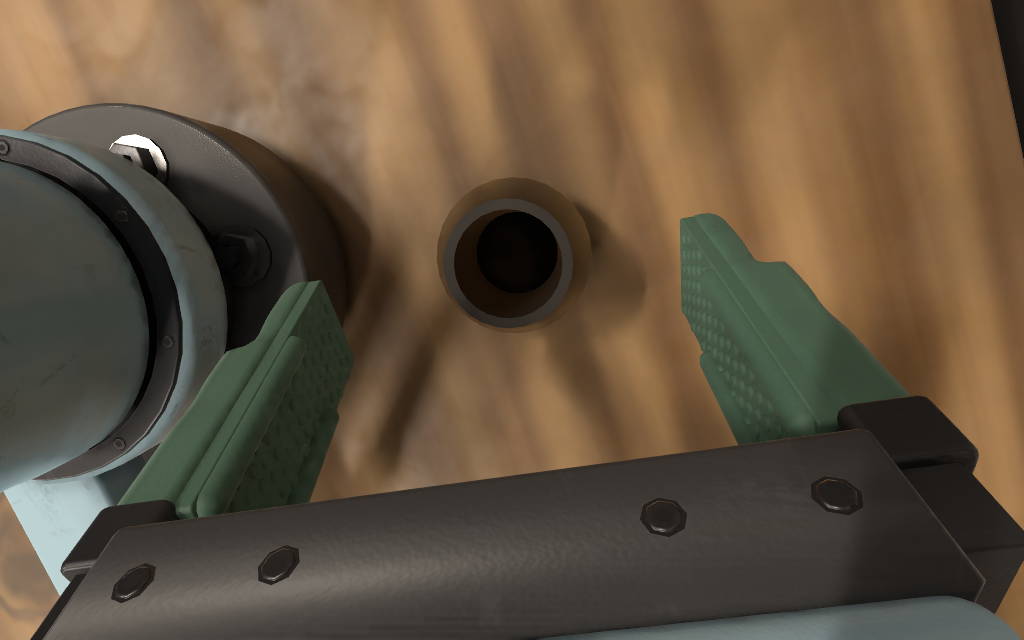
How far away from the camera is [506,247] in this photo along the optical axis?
273 millimetres

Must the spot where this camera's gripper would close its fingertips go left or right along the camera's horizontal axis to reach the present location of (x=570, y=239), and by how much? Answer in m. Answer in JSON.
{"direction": "right", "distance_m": 0.023}

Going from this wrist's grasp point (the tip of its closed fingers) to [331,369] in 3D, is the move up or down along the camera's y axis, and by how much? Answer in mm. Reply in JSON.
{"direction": "down", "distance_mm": 20}

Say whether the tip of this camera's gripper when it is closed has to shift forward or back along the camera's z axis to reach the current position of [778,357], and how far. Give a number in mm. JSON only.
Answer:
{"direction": "back", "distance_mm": 62}

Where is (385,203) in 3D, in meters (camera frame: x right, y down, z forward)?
(-0.062, -0.057, 0.272)

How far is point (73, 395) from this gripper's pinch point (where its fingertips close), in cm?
12.3

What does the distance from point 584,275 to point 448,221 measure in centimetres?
6.0

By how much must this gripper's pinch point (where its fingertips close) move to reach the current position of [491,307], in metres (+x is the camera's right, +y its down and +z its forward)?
(-0.006, 0.002, 0.069)

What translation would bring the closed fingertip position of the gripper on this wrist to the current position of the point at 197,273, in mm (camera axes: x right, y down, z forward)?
(-106, -9, 37)

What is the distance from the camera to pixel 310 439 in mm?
130

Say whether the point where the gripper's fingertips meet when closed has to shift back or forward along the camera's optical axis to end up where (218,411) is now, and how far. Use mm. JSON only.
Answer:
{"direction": "back", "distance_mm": 47}

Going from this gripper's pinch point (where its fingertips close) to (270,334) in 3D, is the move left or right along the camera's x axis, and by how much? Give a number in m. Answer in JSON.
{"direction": "left", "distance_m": 0.054}

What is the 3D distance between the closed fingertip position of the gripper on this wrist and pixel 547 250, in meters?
0.123

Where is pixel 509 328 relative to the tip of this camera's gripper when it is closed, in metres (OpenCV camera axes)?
(0.001, 0.010, 0.057)

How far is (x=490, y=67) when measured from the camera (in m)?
0.258

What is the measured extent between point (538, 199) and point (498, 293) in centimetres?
6.6

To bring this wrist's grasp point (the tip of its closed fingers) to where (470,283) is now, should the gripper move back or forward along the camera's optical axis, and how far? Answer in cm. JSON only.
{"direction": "forward", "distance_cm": 7.8}

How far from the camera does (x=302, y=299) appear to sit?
5.57 inches

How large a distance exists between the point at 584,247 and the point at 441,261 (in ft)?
0.190

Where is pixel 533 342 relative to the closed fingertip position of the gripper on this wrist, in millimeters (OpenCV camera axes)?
(13, 19, 127)
